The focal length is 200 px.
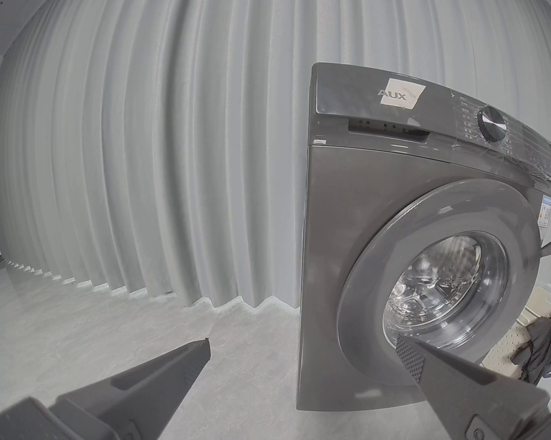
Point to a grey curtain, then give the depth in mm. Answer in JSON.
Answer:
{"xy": [162, 139], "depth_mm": 772}

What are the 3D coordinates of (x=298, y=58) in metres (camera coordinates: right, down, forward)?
(0.068, -0.616, 0.642)

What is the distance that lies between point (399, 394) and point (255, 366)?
1.652 ft

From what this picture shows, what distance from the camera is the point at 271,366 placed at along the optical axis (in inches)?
24.42

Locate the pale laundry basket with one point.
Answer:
(516, 331)

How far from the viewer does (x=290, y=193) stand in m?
0.803

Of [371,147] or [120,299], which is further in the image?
[120,299]

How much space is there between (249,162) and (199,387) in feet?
2.801

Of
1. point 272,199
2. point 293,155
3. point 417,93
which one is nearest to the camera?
point 417,93

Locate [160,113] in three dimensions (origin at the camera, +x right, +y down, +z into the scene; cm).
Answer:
(-48.5, -45.2, 73.6)

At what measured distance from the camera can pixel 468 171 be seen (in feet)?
0.728

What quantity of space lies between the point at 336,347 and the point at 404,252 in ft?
0.782

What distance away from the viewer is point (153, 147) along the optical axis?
771mm

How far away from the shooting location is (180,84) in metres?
0.744

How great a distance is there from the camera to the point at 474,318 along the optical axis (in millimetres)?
281

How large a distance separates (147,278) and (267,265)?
2.172 ft

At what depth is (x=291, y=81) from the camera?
2.235ft

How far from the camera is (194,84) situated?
708 mm

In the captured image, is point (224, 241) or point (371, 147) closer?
point (371, 147)
